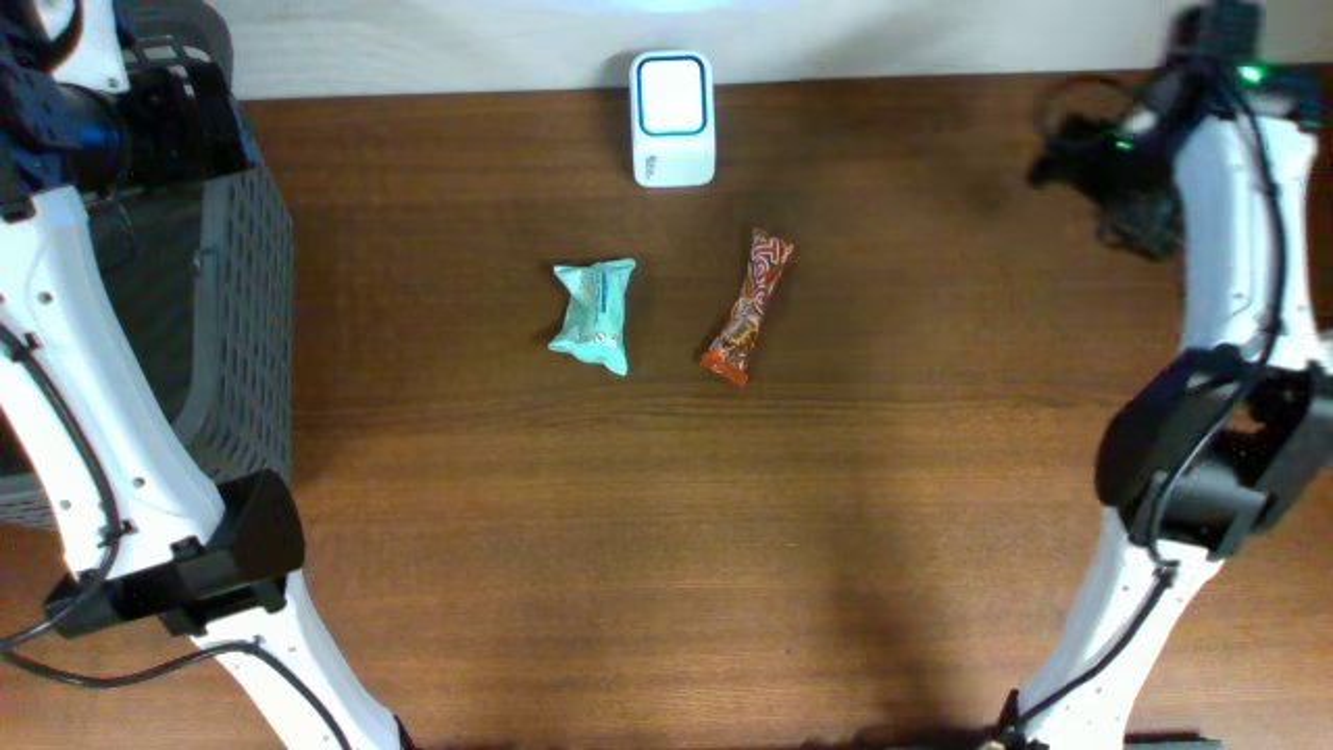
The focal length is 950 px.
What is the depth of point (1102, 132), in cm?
79.8
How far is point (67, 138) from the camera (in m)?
0.44
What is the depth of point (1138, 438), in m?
0.57
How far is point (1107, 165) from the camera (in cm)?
78.0
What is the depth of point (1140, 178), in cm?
73.9
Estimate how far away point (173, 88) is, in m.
0.56
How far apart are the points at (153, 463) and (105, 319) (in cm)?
7.2
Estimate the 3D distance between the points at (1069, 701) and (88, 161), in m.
0.69
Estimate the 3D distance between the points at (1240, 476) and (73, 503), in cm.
62.2
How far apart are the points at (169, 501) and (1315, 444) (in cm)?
60.1
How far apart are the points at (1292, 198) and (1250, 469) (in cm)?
16.7
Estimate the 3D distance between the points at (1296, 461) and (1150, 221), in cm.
31.8
